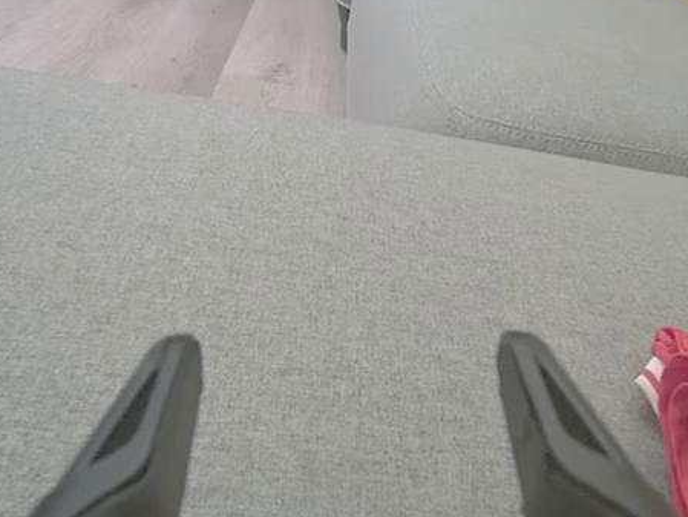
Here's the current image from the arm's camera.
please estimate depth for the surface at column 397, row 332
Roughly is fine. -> Roughly 0.27 metres.
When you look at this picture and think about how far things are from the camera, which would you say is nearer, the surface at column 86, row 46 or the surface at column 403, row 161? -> The surface at column 403, row 161.
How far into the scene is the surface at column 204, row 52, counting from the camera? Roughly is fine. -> Roughly 1.66 metres.
